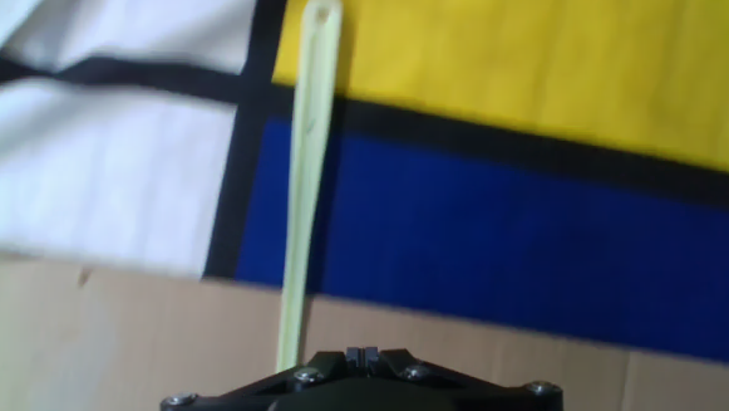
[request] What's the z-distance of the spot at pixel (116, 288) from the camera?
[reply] The spot at pixel (116, 288) sits 371mm from the camera.
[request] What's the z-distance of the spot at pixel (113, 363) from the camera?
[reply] The spot at pixel (113, 363) sits 371mm from the camera.
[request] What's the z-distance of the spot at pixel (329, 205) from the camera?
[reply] The spot at pixel (329, 205) sits 376mm from the camera.
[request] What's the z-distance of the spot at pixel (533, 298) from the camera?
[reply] The spot at pixel (533, 298) sits 376mm from the camera.
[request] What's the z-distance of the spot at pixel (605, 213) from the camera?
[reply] The spot at pixel (605, 213) sits 375mm from the camera.
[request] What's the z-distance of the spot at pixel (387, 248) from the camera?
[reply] The spot at pixel (387, 248) sits 376mm from the camera.
